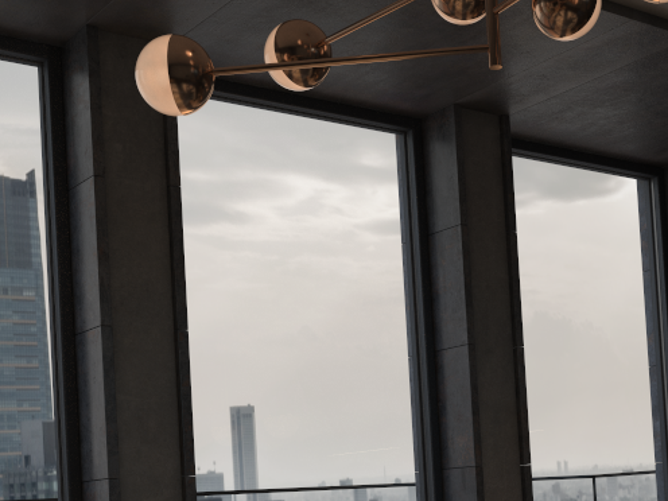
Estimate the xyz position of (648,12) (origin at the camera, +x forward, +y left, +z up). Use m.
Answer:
(5.22, -1.34, 1.00)

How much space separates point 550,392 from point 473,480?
101 centimetres

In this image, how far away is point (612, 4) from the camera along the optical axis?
5.09m

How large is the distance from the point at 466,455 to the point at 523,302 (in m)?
1.11

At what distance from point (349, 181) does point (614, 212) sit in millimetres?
1934

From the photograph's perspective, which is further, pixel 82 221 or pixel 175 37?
pixel 82 221

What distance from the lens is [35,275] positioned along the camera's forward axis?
496cm

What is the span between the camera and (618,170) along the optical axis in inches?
282

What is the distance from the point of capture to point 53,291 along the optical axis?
4.99 metres

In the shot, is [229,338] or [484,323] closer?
[229,338]

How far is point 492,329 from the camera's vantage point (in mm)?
5982

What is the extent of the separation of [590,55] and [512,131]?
3.50 ft

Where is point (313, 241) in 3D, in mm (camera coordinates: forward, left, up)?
(5788, 97, 36)

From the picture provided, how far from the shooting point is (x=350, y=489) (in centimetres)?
561

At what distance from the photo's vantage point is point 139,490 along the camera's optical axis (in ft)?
15.5

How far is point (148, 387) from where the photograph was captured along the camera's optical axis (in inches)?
190

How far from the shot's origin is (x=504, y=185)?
6211 mm

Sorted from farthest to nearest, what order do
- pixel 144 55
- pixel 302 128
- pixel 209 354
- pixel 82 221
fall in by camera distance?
pixel 302 128
pixel 209 354
pixel 82 221
pixel 144 55

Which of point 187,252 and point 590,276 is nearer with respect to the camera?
point 187,252

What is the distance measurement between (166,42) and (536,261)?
399 centimetres

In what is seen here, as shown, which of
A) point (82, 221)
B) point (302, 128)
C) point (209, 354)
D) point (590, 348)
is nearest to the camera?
point (82, 221)

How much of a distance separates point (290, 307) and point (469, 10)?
2.40 metres

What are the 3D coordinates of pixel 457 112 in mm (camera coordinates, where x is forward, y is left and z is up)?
(6088, -616, 674)
